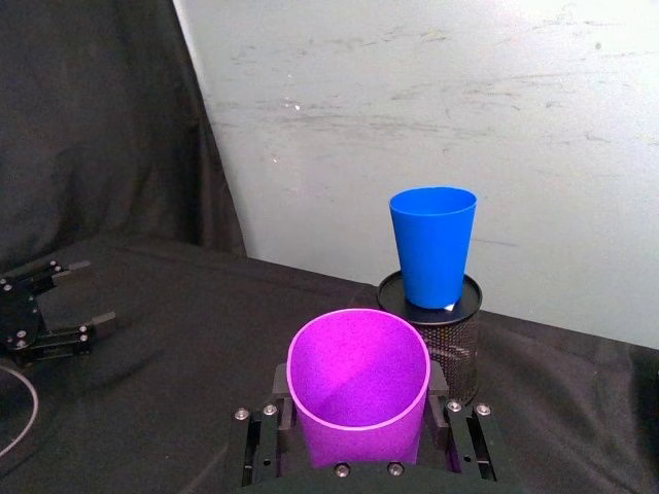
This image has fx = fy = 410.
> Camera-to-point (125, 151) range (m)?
0.794
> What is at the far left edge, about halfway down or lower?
It is a black robotic gripper with two fingers.
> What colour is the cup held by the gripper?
Purple or magenta
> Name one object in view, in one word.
Cup
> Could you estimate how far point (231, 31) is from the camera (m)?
0.816
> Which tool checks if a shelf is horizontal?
A spirit level
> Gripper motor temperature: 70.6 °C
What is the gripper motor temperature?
70.6 °C
